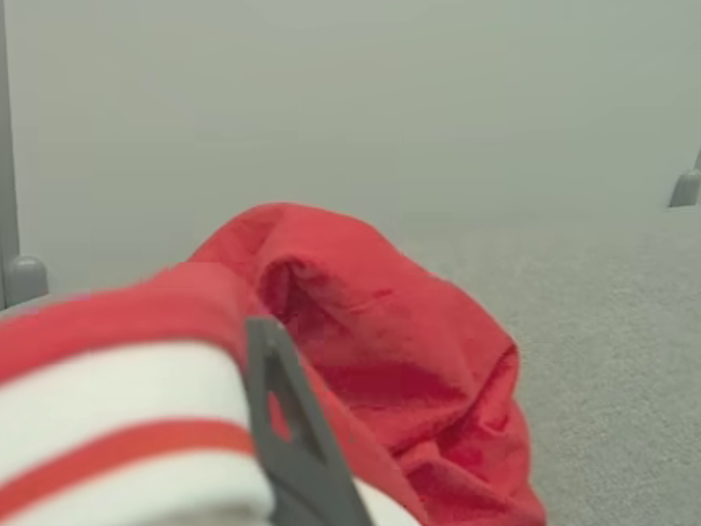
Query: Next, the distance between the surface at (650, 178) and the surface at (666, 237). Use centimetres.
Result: 60.3 cm
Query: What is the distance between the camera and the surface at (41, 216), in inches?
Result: 28.6 in
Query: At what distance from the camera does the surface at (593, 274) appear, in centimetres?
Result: 53.6 cm
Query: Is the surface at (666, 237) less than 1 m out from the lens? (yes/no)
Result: yes
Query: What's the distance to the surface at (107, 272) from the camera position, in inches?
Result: 30.7 in
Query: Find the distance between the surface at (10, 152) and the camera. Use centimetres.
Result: 68.6 cm
